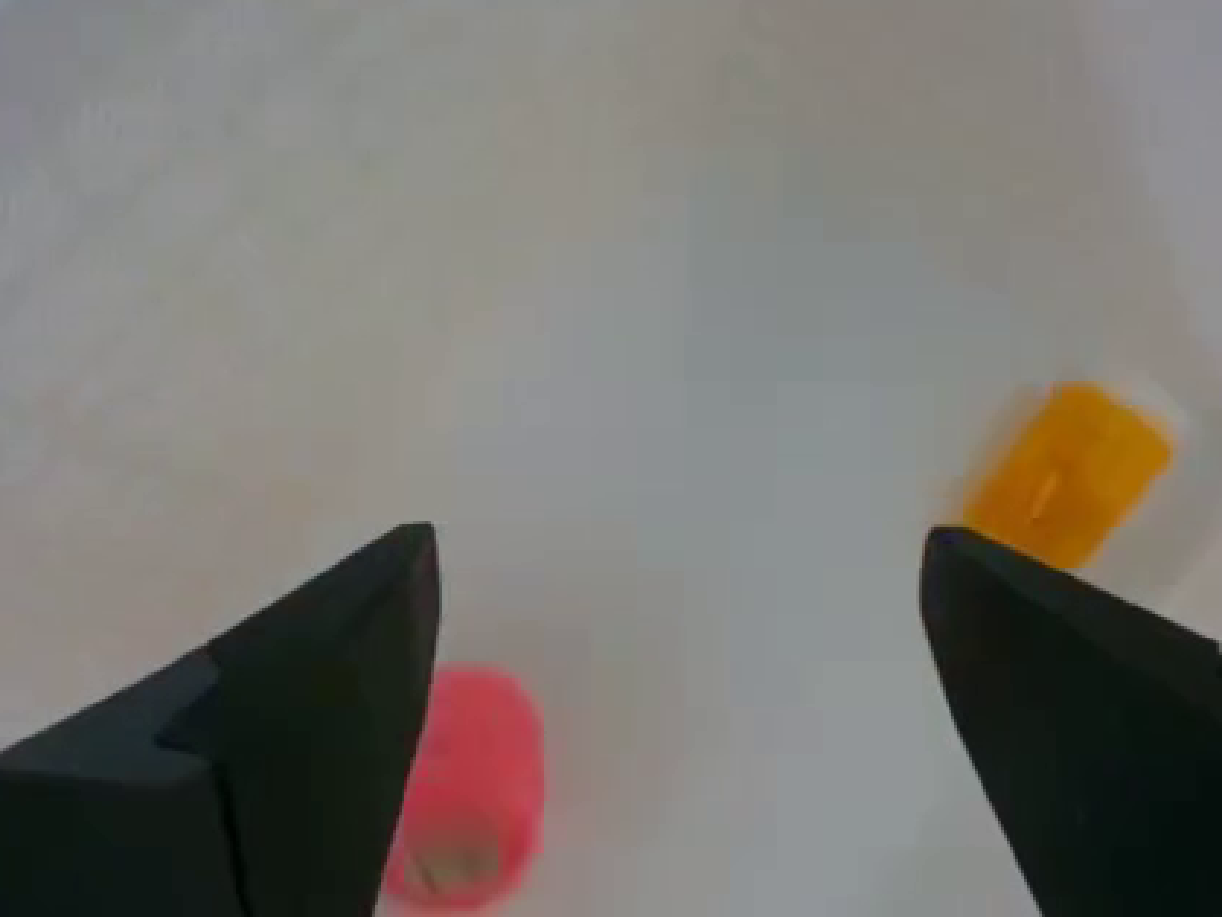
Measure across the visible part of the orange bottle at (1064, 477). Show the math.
Physical size ~ 4.5 cm
Endpoints: (1020, 441), (1119, 522)
Size in the image = sqrt((1119 - 1020)**2 + (522 - 441)**2) = 128 px
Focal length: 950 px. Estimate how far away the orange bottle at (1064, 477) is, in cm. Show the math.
Depth = focal length * physical size / size in the image = 950 * 4.5 / 128 = 33.4 cm
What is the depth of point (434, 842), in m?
0.32
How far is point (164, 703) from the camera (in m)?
0.07
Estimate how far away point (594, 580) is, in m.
0.35
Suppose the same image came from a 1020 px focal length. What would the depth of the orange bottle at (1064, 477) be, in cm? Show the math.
Depth = focal length * physical size / size in the image = 1020 * 4.5 / 128 = 35.9 cm
